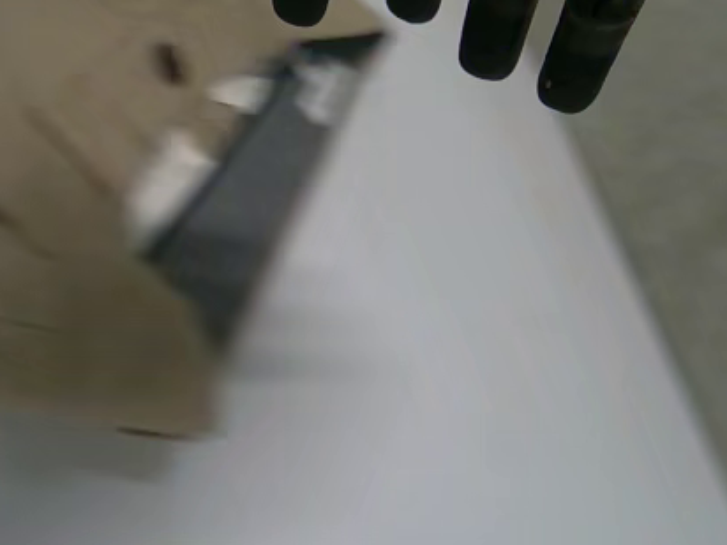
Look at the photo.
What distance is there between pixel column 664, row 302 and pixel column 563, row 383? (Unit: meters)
Best guess: 0.246 meters.
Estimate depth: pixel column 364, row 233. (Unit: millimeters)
Roughly 381 millimeters.
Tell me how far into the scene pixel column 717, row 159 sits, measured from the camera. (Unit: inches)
25.8 inches.
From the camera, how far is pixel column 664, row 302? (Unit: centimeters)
Somewhere near 66.8 centimeters.
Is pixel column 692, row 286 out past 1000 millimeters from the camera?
Nope
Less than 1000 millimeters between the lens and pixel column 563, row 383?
Yep
